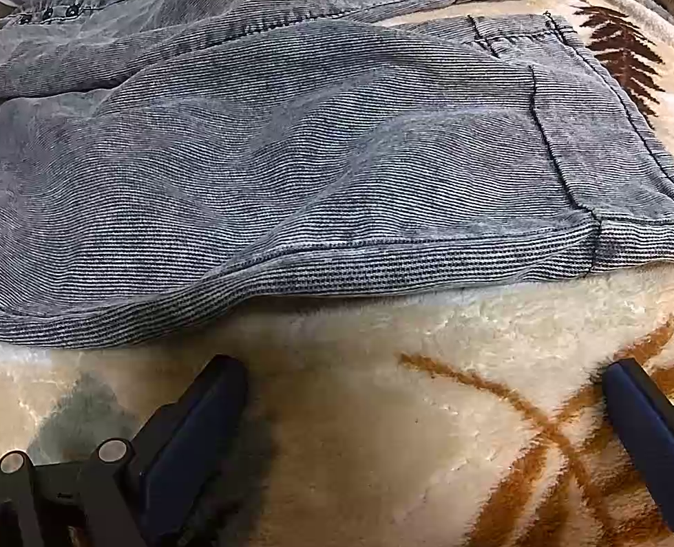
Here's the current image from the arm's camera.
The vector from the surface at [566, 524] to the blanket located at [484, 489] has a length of 0.023 m.
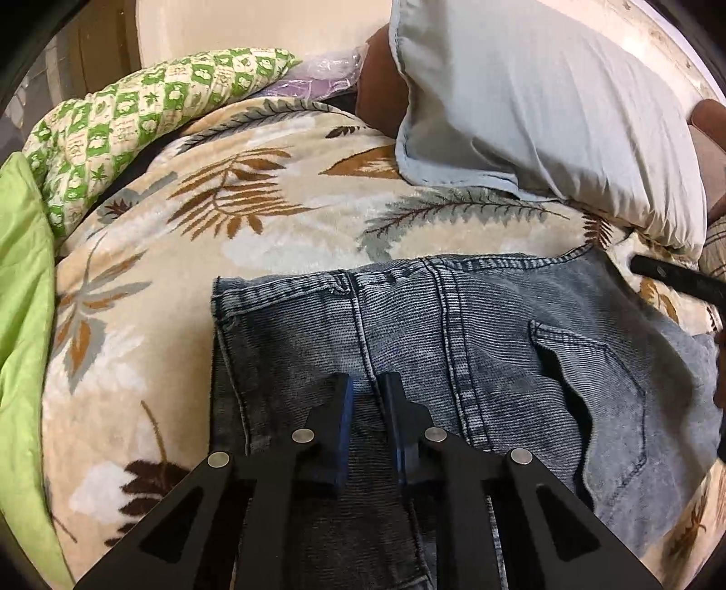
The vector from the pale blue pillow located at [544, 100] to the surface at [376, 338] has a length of 0.312 m.
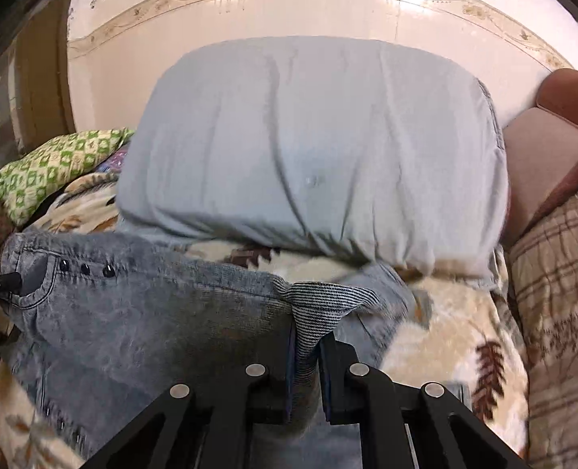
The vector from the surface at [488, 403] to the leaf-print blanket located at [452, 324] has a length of 0.121 m.
